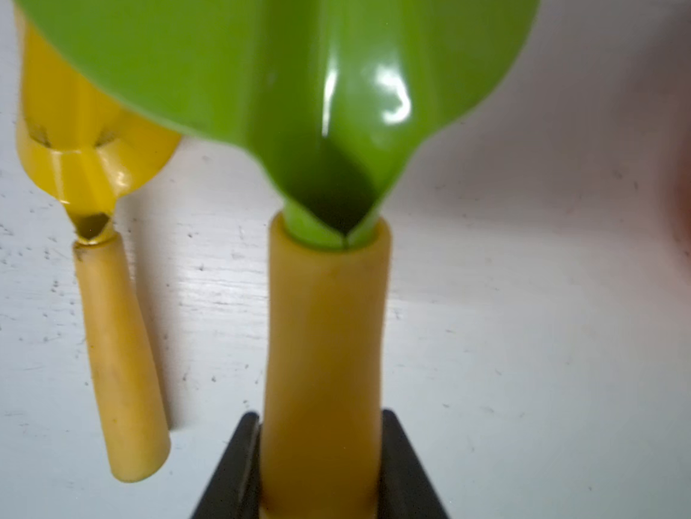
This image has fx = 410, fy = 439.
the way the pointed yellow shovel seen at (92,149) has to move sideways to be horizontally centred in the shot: right.
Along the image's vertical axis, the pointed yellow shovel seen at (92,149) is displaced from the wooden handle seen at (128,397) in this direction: up.
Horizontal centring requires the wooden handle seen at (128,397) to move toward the right.
